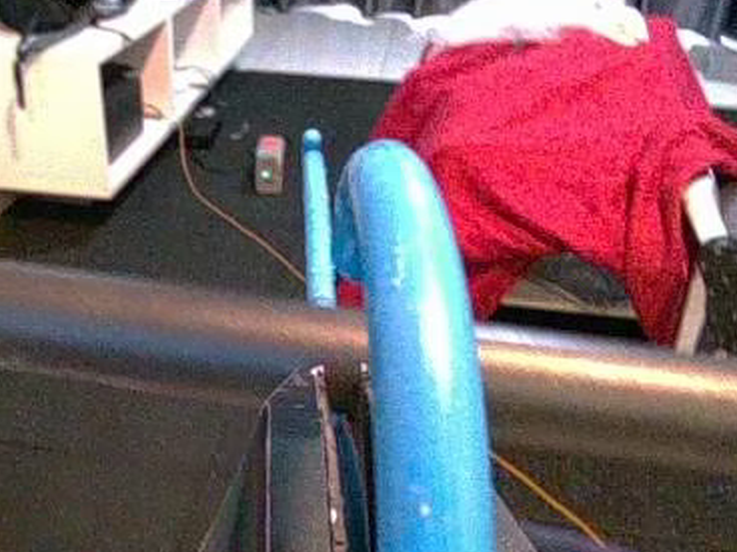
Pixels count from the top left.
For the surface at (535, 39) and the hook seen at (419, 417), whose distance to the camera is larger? The surface at (535, 39)
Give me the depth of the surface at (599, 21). 1.73 meters
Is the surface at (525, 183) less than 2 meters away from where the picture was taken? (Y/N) Y
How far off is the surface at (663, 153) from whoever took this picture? 1.29 meters
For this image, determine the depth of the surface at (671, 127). 1.34 meters
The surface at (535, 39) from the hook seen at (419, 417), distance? 1.75 meters
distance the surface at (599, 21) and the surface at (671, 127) 0.48 meters
